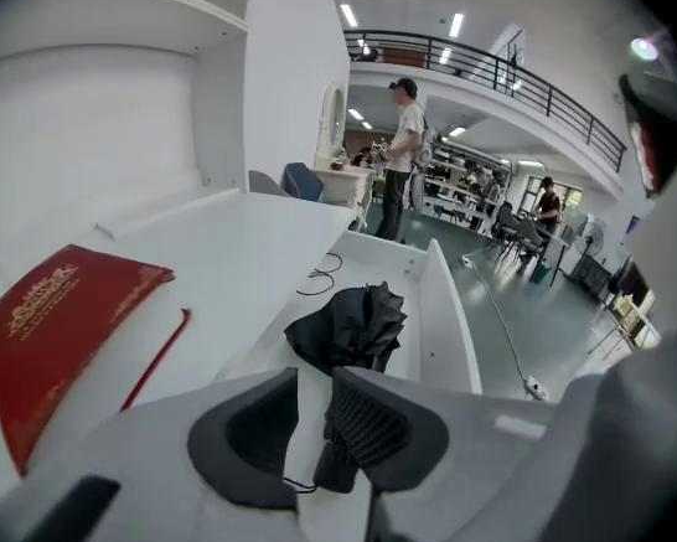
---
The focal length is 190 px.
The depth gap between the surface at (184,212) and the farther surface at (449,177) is 330.6 centimeters.
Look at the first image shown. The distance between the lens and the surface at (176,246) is 24.2 centimeters.
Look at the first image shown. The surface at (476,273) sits 219.6 centimeters from the camera.
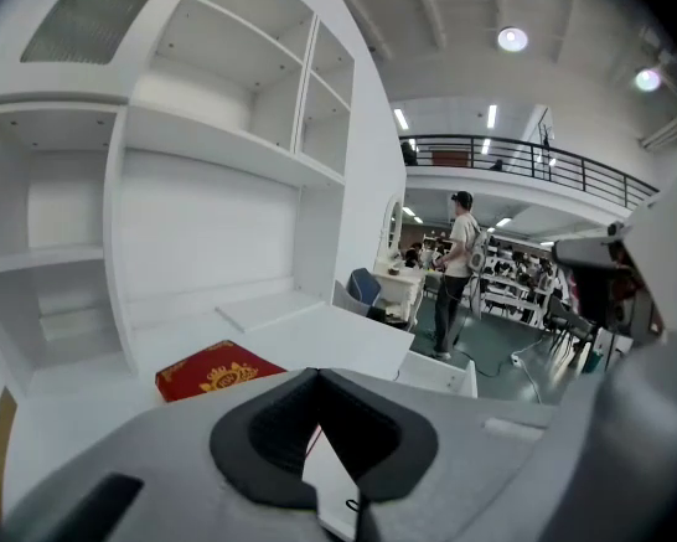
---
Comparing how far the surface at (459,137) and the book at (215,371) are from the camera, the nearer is the book at (215,371).
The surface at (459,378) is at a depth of 52.6 centimeters.
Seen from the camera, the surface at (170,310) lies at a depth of 44.5 centimeters.
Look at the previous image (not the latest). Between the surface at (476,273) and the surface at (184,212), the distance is 286.0 centimeters.
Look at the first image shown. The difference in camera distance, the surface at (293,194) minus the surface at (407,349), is 82.3 centimeters.
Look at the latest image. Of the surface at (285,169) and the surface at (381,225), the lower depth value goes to the surface at (285,169).
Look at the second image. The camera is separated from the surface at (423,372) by 59.0 centimeters.
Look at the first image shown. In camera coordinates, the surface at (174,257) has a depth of 21.6 centimeters.
